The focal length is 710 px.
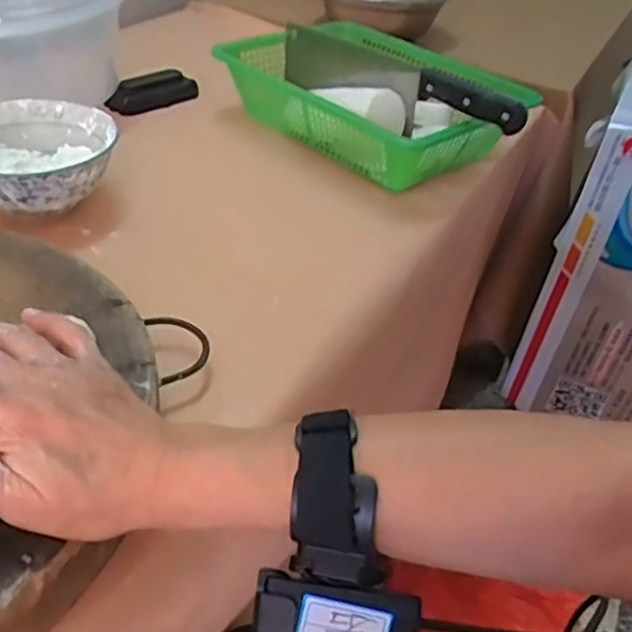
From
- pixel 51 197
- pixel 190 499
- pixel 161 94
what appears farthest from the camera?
pixel 161 94

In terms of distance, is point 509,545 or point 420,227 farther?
point 420,227

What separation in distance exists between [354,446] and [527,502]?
74 millimetres

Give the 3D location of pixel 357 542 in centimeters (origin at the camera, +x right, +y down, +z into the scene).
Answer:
(1.7, 9.5, 29.9)

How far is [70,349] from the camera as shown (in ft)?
1.172

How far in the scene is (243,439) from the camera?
0.329m

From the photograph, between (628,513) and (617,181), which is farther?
(617,181)

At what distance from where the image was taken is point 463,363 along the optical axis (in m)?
1.543

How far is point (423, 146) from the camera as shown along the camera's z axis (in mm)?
638

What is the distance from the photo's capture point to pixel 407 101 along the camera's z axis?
2.415ft

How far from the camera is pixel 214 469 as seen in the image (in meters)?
0.314

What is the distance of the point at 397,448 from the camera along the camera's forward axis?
1.011 feet

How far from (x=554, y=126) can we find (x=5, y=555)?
0.856 m

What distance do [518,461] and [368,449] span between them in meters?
0.062

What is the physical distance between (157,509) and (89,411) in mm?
56

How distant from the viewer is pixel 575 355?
3.149 ft

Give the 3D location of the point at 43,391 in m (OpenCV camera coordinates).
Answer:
(-0.124, 0.034, 0.321)

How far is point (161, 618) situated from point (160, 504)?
13.4 cm

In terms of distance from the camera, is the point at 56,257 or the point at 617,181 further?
the point at 617,181

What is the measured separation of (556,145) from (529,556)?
31.12 inches

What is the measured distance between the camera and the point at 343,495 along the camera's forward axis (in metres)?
0.297

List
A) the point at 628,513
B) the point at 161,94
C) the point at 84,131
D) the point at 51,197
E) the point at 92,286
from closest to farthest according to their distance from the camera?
the point at 628,513
the point at 92,286
the point at 51,197
the point at 84,131
the point at 161,94

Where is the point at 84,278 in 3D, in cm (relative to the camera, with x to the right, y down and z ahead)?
(-15.7, -2.6, 47.6)
